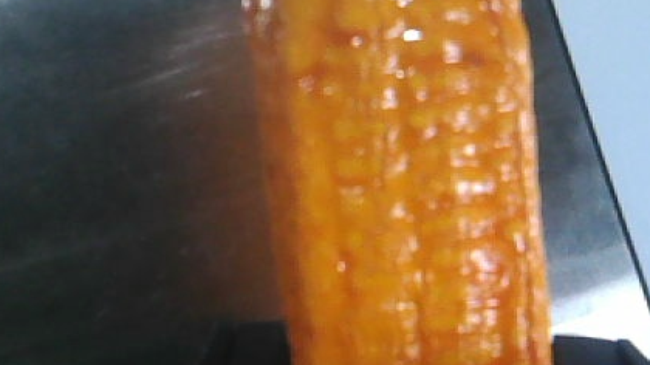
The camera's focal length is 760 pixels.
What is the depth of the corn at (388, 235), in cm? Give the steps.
Real size ≈ 3.3 cm
Edges: (276, 250), (539, 217)
Apparent size = √((539 - 276)² + (250 - 217)²) = 265 px
Distance from the camera = focal length × real size / apparent size = 760 × 3.3 / 265 = 9.5 cm
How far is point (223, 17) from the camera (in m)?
0.154
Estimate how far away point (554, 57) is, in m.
0.184
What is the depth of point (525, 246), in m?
0.093
